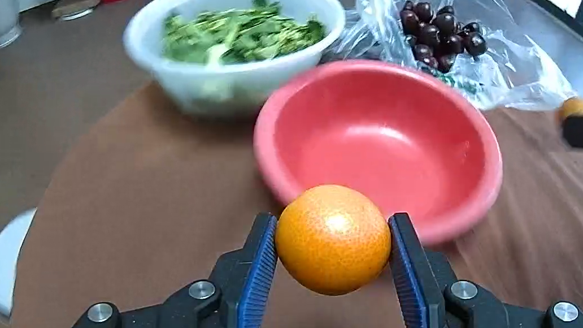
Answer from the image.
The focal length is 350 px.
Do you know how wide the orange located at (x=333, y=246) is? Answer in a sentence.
The estimated width of the orange located at (x=333, y=246) is 3.6 centimetres.
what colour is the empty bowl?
pinkish red
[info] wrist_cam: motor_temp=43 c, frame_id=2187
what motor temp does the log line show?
43 c
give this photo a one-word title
grasp
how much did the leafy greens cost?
i can't tell what they cost from a photo.
